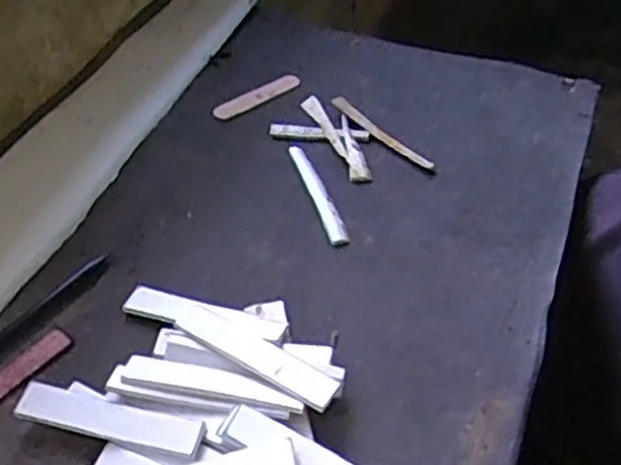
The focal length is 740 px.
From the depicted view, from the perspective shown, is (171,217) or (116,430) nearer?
(116,430)

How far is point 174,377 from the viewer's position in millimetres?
437

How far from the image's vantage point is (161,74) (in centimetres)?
65.4

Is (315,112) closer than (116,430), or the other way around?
(116,430)

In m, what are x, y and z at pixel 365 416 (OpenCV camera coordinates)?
(0.032, 0.106, 0.432)

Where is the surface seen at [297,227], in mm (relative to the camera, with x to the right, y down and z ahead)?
(-9, -4, 536)

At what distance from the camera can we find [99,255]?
1.690 ft

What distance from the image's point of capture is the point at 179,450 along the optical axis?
40.5cm

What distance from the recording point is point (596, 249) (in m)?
0.534

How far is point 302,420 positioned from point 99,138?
11.94 inches

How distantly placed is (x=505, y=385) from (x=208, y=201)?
0.255 m

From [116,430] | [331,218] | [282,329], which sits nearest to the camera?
[116,430]

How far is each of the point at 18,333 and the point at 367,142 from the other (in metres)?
0.296

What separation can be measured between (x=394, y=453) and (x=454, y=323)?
0.319 ft

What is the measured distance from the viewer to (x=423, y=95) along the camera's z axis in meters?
0.646

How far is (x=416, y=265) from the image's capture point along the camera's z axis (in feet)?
1.666

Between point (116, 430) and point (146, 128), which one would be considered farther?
point (146, 128)

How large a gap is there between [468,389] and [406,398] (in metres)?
0.037

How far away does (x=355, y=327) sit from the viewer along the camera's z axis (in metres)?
0.473

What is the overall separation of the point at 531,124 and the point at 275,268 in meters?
0.255

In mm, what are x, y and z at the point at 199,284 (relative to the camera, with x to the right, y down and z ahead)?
(-75, 35, 500)

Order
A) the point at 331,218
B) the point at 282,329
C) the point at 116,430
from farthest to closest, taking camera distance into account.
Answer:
the point at 331,218 → the point at 282,329 → the point at 116,430

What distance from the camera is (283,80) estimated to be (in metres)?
0.658
